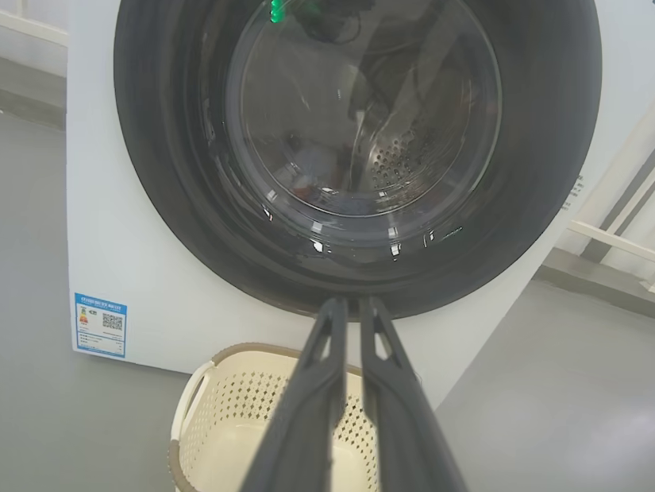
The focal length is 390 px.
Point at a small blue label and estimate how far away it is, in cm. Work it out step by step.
Location: (101, 315)
Edge pixels: (75, 324), (125, 327)
Apparent size = √((125 - 75)² + (327 - 324)²) = 50 px
Actual size ≈ 6.7 cm
Distance from the camera = focal length · actual size / apparent size = 390 · 6.7 / 50 = 52.3 cm
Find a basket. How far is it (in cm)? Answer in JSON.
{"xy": [235, 387], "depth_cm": 52.3}
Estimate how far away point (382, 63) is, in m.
0.397
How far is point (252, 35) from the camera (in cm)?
37.1
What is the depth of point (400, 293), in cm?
47.8
